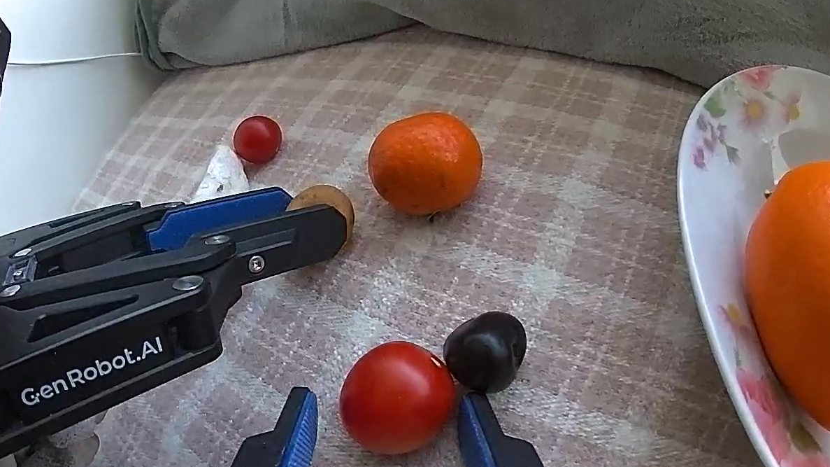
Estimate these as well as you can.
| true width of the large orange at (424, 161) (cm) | 4.0 |
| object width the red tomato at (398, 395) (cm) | 3.0 |
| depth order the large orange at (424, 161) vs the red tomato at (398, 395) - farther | large orange |
